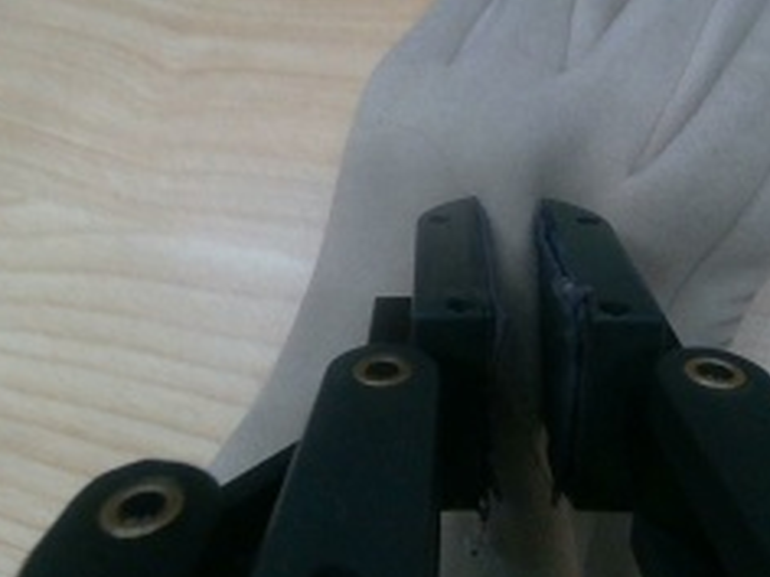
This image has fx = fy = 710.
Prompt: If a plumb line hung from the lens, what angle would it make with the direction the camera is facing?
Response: 29°.

